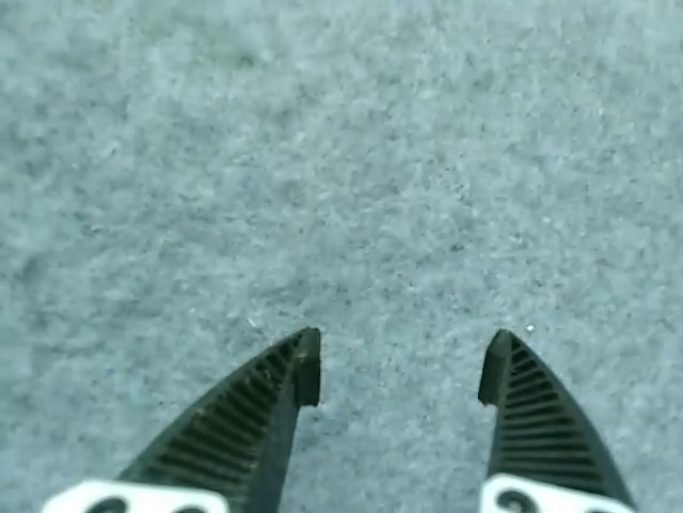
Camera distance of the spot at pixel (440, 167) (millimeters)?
148 mm
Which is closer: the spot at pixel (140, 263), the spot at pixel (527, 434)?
The spot at pixel (527, 434)
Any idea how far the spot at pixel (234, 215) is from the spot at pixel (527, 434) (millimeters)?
93 mm
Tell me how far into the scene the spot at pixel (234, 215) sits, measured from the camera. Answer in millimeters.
137 mm
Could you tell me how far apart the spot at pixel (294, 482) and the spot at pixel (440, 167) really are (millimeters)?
100 mm
